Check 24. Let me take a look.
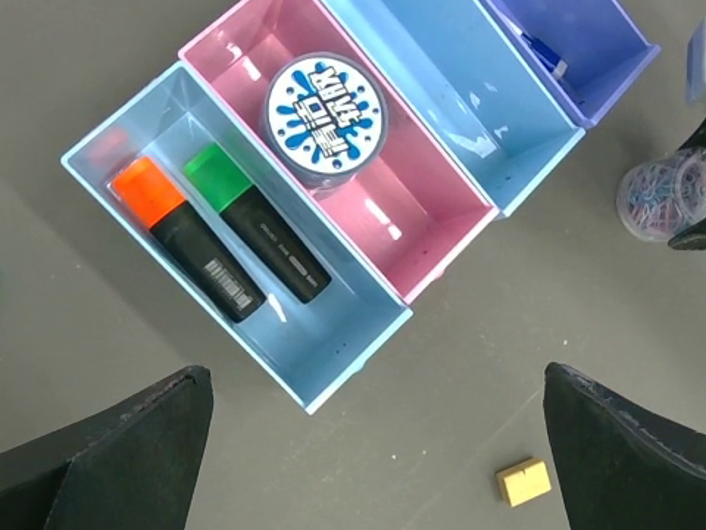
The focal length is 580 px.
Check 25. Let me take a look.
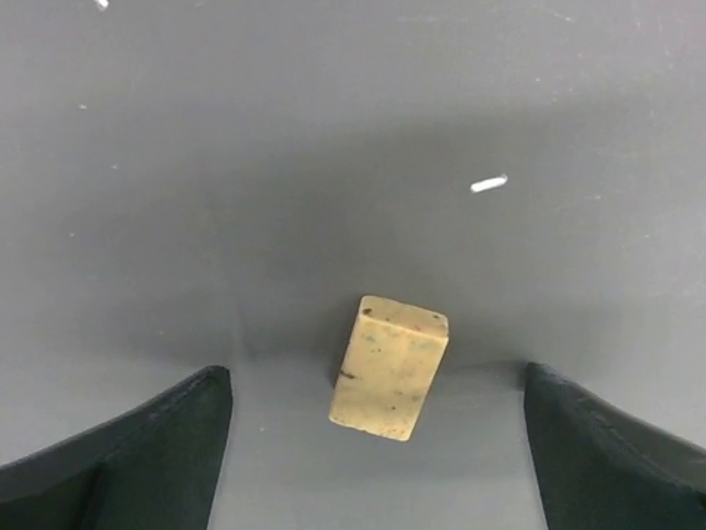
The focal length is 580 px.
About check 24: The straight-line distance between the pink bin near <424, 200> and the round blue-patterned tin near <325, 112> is 4.0 inches.
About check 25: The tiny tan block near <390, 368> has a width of 0.9 inches.
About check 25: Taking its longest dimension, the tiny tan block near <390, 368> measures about 1.4 inches.
